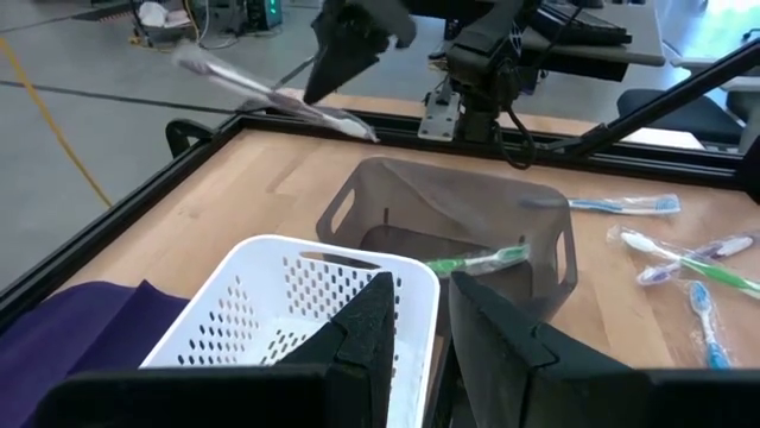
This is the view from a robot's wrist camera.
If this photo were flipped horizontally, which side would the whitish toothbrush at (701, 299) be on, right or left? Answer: left
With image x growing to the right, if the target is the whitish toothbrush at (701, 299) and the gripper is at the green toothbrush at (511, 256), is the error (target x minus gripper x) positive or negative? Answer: positive
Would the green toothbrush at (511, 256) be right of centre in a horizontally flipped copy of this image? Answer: no
